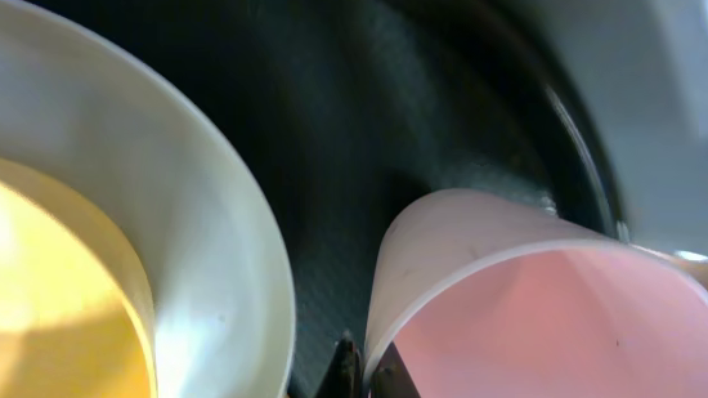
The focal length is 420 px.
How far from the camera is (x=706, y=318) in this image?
0.085 m

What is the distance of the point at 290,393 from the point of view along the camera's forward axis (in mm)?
181

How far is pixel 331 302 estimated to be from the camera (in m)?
0.175

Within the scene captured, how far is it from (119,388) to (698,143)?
209mm

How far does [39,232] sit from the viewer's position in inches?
5.22

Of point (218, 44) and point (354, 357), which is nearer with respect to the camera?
point (354, 357)

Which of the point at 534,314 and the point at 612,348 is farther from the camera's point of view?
the point at 534,314

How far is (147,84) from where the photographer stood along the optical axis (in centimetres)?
12.1

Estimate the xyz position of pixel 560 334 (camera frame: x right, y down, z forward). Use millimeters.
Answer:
(65, 42, 127)

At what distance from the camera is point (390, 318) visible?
0.263 ft

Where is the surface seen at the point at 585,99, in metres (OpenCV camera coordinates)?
(0.089, -0.038, 0.159)

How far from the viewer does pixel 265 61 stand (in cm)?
15.0

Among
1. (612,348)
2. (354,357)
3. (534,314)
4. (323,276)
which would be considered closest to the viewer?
(354,357)

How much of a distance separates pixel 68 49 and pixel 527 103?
156 mm

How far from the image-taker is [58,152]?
134 millimetres

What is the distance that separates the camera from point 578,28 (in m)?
0.141

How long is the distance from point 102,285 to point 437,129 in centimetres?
13.3

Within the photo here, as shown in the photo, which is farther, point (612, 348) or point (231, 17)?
point (231, 17)

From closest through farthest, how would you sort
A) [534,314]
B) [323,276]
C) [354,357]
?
[354,357], [534,314], [323,276]

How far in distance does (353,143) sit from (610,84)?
9.5cm

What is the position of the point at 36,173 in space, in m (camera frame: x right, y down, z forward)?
(-0.096, -0.008, 0.130)

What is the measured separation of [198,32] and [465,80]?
10.0cm

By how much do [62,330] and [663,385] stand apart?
0.179 metres
